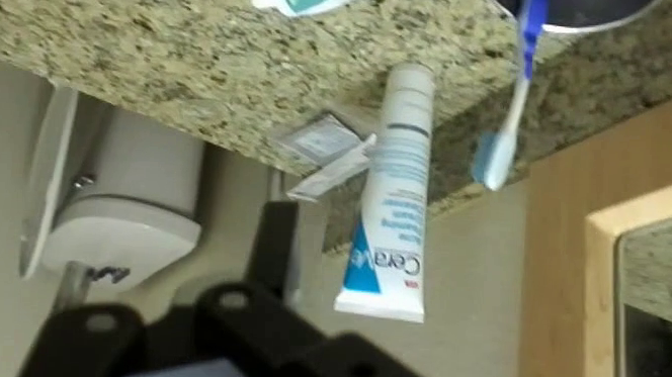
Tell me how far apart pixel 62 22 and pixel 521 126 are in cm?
37.8

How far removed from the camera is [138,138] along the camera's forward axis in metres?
1.281

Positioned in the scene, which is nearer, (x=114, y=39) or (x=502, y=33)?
(x=502, y=33)

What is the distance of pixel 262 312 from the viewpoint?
0.371 feet

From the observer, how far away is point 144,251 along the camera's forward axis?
1.308 meters

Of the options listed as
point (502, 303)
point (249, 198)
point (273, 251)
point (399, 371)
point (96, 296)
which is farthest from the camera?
point (96, 296)

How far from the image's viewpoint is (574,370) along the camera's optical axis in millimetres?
415

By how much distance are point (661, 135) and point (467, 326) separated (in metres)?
0.206

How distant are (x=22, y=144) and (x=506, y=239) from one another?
5.058ft

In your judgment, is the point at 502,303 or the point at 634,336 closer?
the point at 634,336

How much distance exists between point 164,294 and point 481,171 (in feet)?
3.744

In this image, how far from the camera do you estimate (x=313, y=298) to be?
2.608ft

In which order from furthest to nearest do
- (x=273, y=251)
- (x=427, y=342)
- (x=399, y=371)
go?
(x=427, y=342), (x=273, y=251), (x=399, y=371)

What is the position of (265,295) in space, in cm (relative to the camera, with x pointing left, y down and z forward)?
(1.1, 1.7, 11.8)

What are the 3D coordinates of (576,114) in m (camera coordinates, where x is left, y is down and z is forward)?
(-0.162, -0.050, 0.491)

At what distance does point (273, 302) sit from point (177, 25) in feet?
1.652

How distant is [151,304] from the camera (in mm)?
1433

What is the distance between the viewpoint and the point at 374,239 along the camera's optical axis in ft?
1.685

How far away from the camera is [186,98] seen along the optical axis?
0.691m

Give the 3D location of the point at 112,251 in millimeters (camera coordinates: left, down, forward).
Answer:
(392, 109, 1337)

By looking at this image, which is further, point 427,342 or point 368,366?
point 427,342

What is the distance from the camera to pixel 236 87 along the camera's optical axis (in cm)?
65.6

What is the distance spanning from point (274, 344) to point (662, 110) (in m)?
0.381
